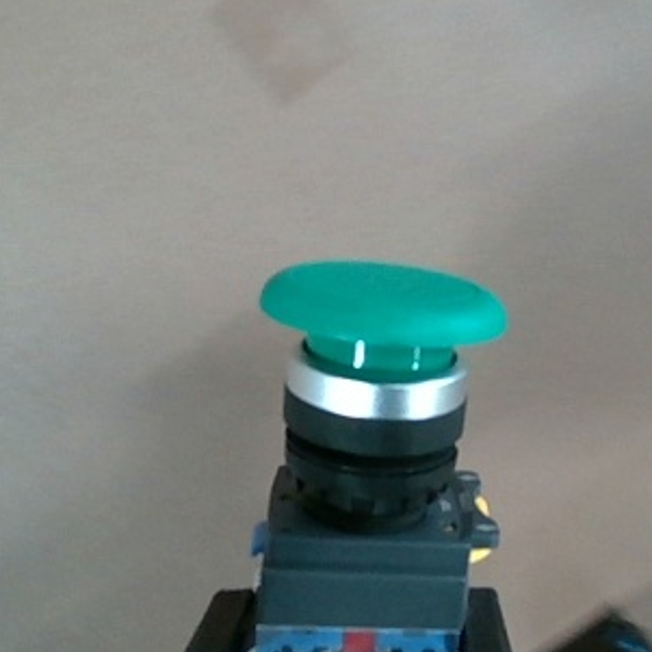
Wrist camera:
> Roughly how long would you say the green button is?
38 mm
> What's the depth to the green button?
128 mm
